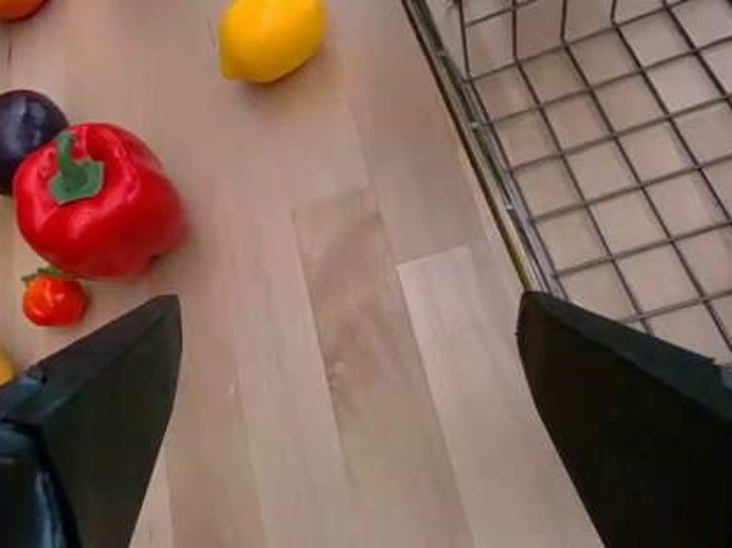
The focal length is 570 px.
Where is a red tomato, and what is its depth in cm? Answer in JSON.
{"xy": [53, 292], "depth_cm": 32.1}
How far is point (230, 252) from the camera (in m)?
0.325
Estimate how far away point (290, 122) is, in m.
0.341
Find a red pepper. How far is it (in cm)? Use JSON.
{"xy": [100, 211], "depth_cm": 27.3}
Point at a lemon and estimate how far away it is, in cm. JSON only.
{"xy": [272, 23], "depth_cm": 31.4}
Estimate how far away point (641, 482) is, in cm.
7.3
